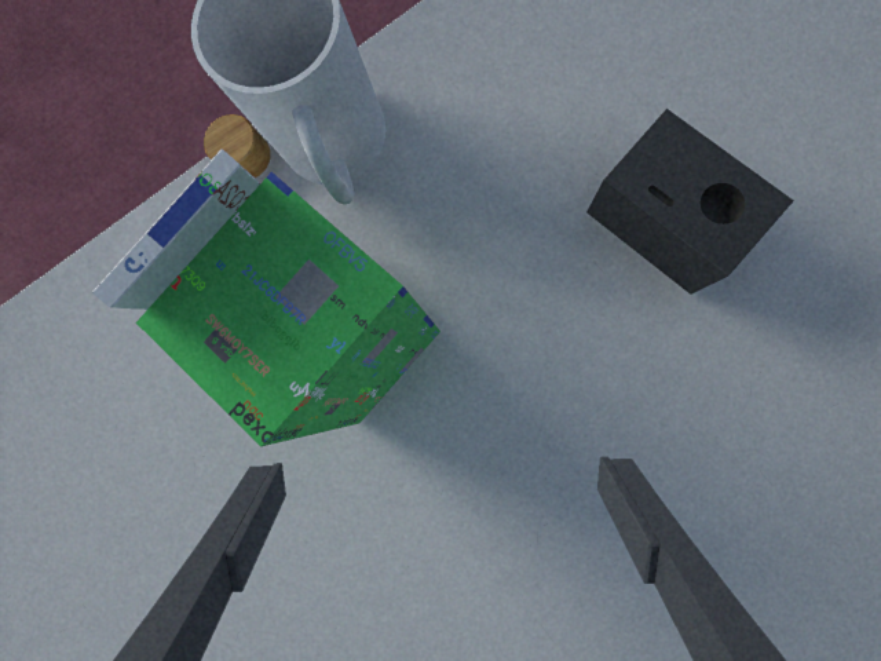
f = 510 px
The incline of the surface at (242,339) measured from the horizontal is 0°.
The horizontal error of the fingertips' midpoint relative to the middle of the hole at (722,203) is 18.2 cm.
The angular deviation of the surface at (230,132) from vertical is 90°.
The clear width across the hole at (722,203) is 2.3 cm.
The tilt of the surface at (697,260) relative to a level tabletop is 89°.
